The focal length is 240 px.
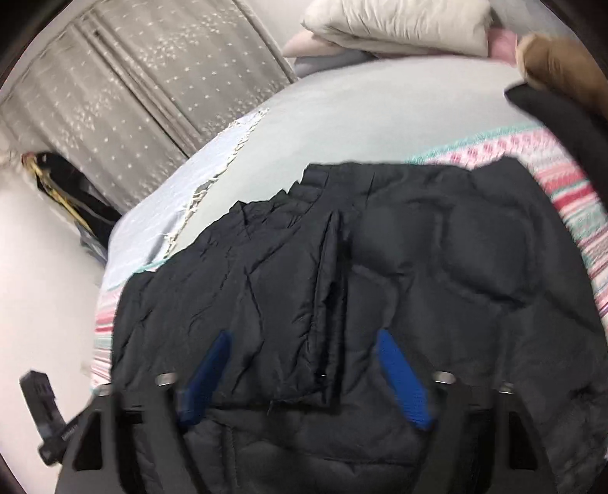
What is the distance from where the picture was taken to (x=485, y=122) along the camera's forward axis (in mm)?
265

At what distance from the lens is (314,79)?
1.034m

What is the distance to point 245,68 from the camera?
1.734m

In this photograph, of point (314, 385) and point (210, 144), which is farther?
point (210, 144)

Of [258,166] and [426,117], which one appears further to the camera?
[258,166]

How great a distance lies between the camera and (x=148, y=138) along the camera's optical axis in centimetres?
156.3

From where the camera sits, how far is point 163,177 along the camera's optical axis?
69.71 inches

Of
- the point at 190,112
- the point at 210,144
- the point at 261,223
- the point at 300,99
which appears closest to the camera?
the point at 261,223

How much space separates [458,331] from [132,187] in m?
2.261

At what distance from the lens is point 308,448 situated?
105 millimetres

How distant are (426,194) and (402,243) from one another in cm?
5.6

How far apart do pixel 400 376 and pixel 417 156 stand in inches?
11.22

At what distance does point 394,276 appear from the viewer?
0.147 m

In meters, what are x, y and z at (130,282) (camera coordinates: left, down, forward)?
(0.307, 0.055, 0.337)

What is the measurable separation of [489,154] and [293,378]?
32.8 centimetres

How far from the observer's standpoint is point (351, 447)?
0.308 feet

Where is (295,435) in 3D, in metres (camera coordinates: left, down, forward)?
(0.006, 0.114, 0.112)

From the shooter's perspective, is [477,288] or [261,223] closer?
[477,288]

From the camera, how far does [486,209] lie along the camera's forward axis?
0.135m

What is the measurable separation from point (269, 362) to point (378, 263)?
99mm

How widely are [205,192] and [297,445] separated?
22.55 inches

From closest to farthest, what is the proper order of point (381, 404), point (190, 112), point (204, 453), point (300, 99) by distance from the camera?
point (381, 404)
point (204, 453)
point (300, 99)
point (190, 112)

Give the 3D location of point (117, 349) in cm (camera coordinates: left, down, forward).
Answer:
(27.8, 14.3, 24.8)
